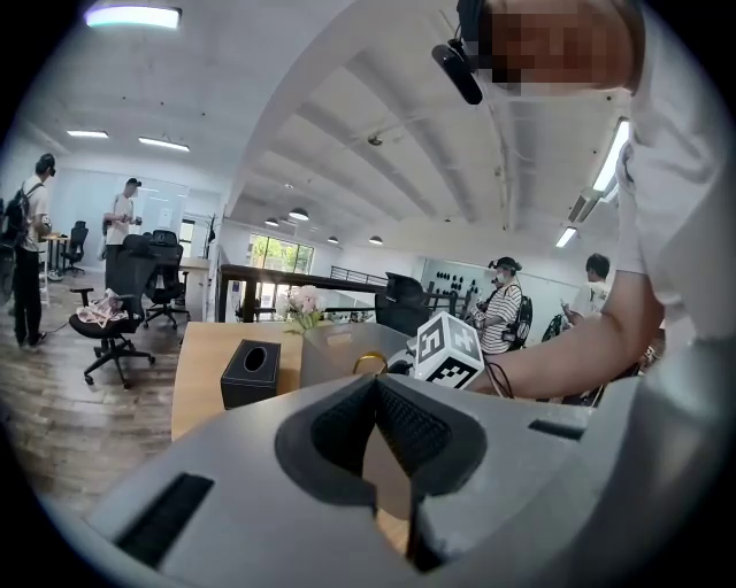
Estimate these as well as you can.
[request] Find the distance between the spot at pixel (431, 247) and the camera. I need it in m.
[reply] 5.633 m
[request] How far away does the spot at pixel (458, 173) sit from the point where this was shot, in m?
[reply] 3.103 m
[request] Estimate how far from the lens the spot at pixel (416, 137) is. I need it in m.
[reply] 2.261 m
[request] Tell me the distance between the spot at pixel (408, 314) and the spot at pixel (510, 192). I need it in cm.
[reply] 371.7 cm
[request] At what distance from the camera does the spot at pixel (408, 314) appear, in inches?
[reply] 41.4 in
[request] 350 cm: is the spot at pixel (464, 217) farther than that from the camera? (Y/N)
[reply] Y
